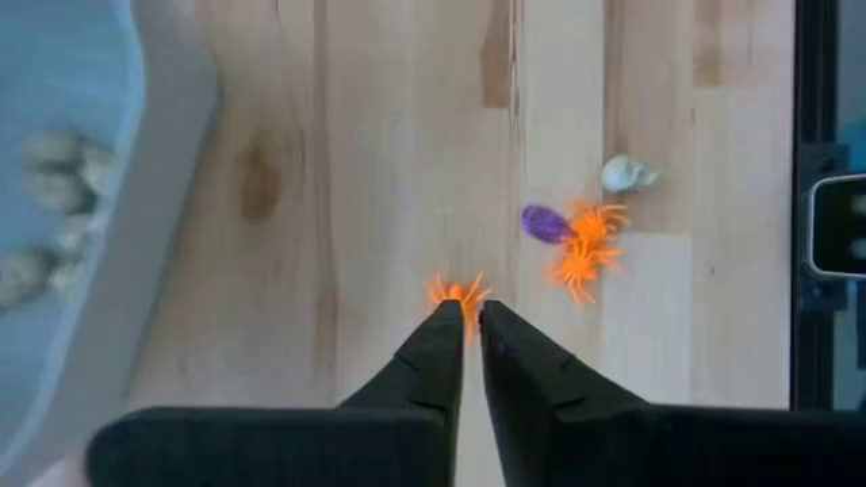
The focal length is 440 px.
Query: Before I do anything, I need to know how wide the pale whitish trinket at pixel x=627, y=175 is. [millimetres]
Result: Just about 20 millimeters.
